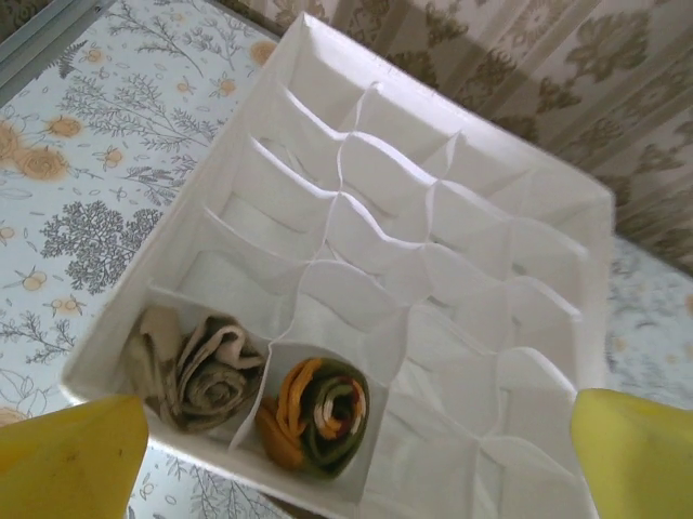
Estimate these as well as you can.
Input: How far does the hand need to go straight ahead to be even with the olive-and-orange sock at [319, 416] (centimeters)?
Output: 10.6 centimeters
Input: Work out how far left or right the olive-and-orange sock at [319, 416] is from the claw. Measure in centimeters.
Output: left: 1.9 centimeters
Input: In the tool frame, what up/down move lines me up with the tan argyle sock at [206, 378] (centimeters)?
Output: down: 9.1 centimeters
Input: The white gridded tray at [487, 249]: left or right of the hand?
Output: right
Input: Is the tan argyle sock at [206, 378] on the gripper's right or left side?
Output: left
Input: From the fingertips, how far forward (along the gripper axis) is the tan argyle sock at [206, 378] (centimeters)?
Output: 11.3 centimeters
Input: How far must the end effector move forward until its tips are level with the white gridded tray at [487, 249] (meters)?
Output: 0.254 meters
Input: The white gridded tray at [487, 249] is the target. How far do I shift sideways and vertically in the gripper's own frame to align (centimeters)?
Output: right: 11.3 centimeters and down: 7.4 centimeters
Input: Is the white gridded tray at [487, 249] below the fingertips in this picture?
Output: no
